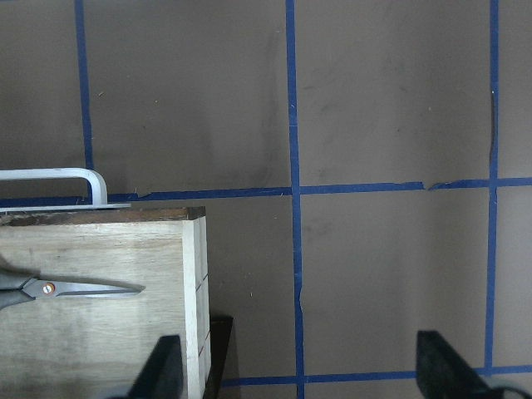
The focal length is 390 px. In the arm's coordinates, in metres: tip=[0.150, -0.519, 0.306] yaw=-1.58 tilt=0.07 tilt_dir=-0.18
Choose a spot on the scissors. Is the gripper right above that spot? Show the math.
Scissors: at (19, 288)
Going straight down, the gripper lands at: (277, 238)
Gap right in the picture ≈ -0.233 m
Gap up in the picture ≈ -0.021 m
Picture right, in the arm's axes = (cos(yaw), sin(yaw)) = (cos(-1.58), sin(-1.58)) = (-0.009, -1.000)
Picture up, in the arm's axes = (-sin(yaw), cos(yaw)) = (1.000, -0.009)
Move = gap right · picture right + gap up · picture up = -0.233 · (-0.009, -1.000) + (-0.021) · (1.000, -0.009) = (-0.019, 0.233) m
New position = tip + move = (0.150, -0.519) + (-0.019, 0.233) = (0.131, -0.286) m
Distance to move = √((-0.019)² + 0.233²) = 0.234 m
Lined up (within 0.02 m)? 0.234 ≥ 0.02, so no
